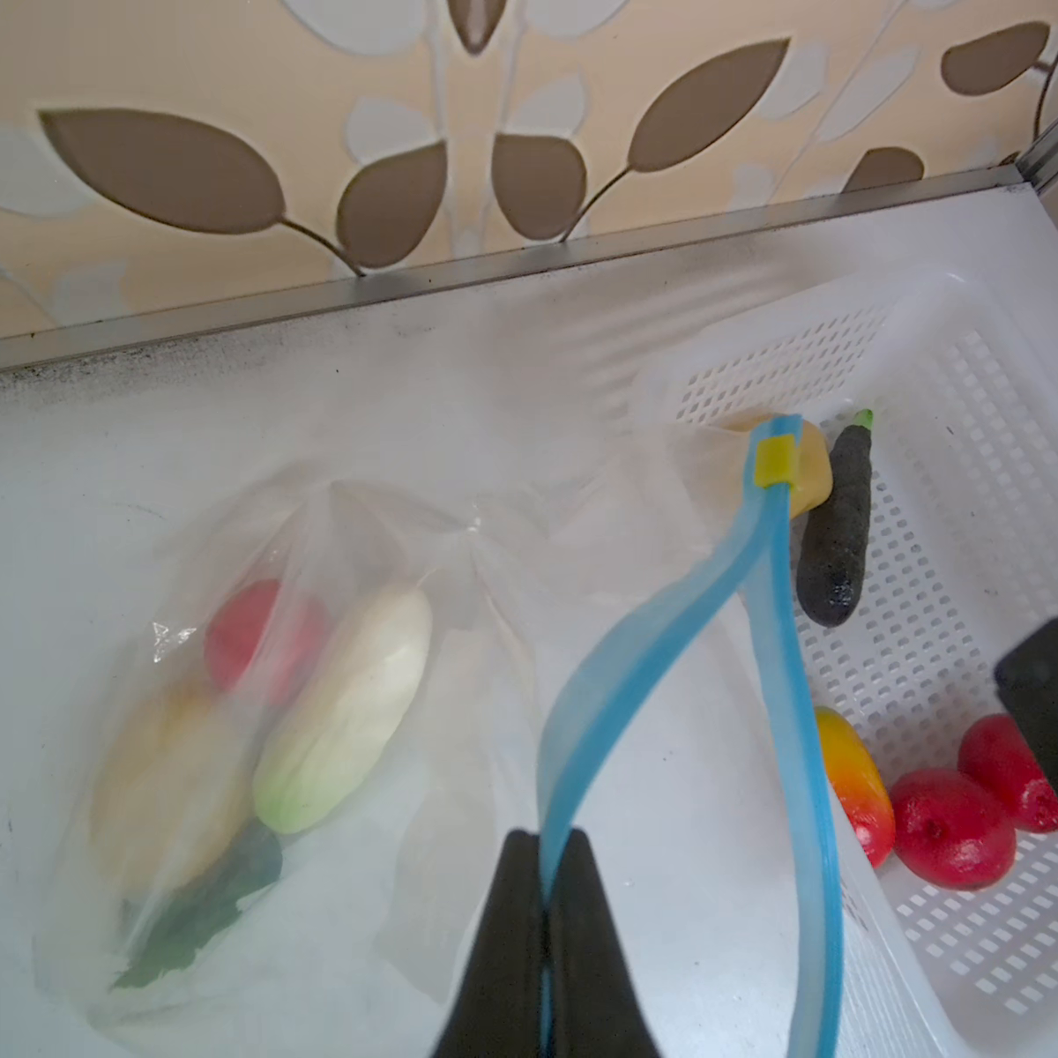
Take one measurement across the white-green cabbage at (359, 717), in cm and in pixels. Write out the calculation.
Real size ≈ 5.0 cm
Opposite edges: (306, 685), (391, 737)
Size in pixels = √((391 − 306)² + (737 − 685)²) = 100 px
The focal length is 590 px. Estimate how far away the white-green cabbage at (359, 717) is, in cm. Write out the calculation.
Depth = focal length × real size ÷ size in pixels = 590 × 5.0 ÷ 100 = 29.5 cm
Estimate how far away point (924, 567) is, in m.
0.42
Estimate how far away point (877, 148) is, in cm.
50.8
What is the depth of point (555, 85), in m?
0.35
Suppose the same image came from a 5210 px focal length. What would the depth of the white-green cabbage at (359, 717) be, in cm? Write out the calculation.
Depth = focal length × real size ÷ size in pixels = 5210 × 5.0 ÷ 100 = 260.5 cm
